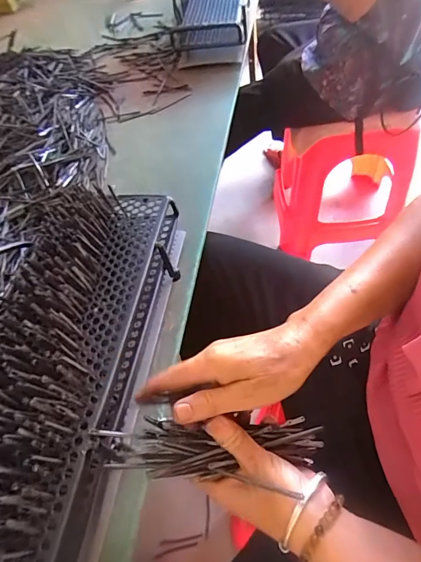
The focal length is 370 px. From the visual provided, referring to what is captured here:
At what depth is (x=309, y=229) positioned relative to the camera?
1116mm

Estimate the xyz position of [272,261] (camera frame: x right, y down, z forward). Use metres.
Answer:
(0.095, -0.029, 0.555)

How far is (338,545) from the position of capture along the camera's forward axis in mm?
249

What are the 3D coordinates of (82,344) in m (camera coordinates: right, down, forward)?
(-0.124, 0.062, 0.366)

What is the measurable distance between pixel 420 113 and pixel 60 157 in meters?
0.80

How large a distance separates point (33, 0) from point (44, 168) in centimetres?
97.6

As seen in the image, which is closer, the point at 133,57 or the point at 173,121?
the point at 173,121

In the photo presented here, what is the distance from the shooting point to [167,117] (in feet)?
2.48

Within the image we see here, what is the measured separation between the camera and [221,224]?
4.597 feet

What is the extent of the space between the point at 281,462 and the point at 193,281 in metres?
0.27

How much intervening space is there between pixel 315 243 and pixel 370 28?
0.58 m

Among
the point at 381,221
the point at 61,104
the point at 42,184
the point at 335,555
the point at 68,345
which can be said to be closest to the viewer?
the point at 335,555

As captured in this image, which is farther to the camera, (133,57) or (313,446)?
(133,57)

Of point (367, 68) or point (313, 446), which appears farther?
point (367, 68)

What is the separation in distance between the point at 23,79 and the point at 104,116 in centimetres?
25.8

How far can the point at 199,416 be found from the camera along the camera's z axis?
27.9 centimetres

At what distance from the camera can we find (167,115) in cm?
75.8

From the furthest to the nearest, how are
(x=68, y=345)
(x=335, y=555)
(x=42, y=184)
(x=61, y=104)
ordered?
(x=61, y=104) → (x=42, y=184) → (x=68, y=345) → (x=335, y=555)

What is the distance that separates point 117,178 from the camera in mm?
640

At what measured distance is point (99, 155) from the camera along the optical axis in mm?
689

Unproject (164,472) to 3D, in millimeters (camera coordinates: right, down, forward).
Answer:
(-35, 148, 285)

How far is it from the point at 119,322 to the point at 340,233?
903 mm

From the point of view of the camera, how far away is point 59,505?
0.28 metres
